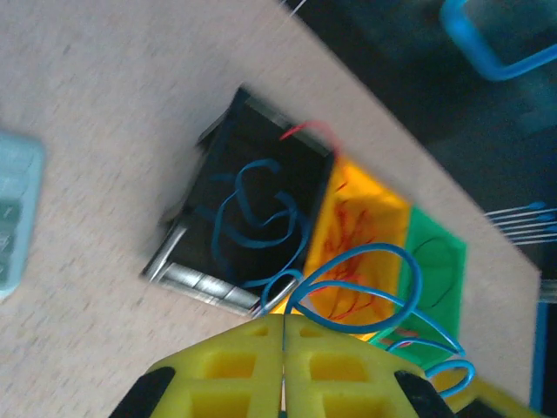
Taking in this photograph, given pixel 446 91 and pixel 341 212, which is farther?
pixel 446 91

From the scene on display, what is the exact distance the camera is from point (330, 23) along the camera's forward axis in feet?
1.463

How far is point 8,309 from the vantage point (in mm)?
249

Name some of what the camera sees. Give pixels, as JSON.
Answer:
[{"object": "blue cable", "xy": [370, 249]}]

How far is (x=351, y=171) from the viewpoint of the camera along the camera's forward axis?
356mm

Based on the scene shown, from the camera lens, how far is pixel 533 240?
646 mm

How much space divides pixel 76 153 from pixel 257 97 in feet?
0.539

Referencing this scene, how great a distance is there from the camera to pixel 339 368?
7.2cm

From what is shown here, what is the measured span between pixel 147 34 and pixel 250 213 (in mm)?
211

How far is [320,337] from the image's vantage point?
0.247 feet

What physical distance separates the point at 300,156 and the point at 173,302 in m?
0.188

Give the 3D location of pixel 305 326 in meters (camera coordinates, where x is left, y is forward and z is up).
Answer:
(-0.006, 0.080, -0.028)

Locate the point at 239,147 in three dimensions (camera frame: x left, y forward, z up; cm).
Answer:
(4.2, 36.9, 6.6)

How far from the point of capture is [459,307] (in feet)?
1.378

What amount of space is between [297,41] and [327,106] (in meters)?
0.095

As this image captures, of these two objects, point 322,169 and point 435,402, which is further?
point 322,169

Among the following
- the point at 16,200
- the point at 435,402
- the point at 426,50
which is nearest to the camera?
the point at 435,402

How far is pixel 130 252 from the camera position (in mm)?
300
